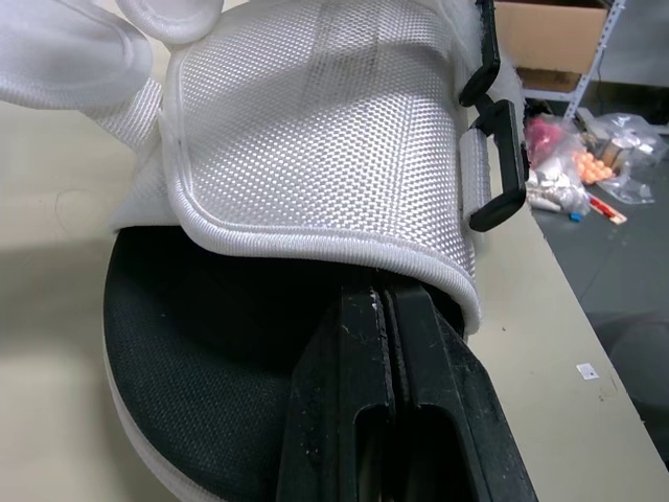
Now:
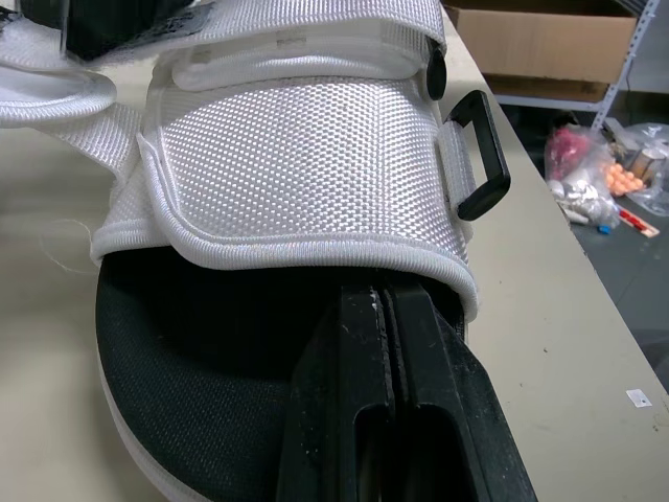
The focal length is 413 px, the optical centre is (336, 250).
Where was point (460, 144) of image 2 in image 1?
moved
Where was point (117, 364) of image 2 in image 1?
moved
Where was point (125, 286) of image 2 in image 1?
moved
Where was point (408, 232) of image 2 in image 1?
moved
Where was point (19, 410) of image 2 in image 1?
out of view
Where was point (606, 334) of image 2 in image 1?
[562, 313]
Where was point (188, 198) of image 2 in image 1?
moved
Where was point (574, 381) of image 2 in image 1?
[530, 357]
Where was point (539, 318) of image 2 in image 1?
[500, 299]
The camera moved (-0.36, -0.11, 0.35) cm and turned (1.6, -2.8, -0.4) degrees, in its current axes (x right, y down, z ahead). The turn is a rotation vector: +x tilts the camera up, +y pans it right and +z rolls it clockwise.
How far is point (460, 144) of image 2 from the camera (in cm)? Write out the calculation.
Same point in image 1: it moved, so can't triangulate
Depth by eye ≈ 11.3 cm
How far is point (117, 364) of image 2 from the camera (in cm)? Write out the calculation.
Same point in image 1: it moved, so can't triangulate
Depth by eye ≈ 9.6 cm
